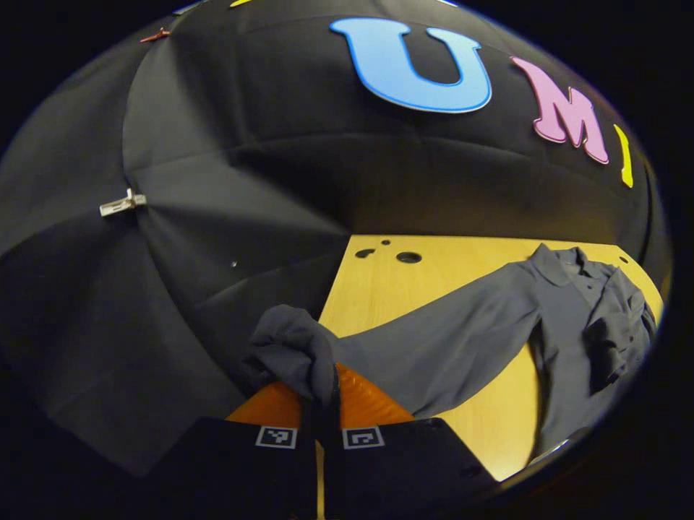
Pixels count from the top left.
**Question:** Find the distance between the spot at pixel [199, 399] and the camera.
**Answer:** 36.6cm

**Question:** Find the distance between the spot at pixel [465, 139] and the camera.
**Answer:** 35.9cm

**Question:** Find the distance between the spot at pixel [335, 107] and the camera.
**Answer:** 34.5cm

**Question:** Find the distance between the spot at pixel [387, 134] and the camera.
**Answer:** 37.9cm

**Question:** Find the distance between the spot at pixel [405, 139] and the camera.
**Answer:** 38.1cm

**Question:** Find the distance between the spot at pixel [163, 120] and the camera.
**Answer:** 27.7cm

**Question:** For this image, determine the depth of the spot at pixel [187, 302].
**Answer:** 39.1cm

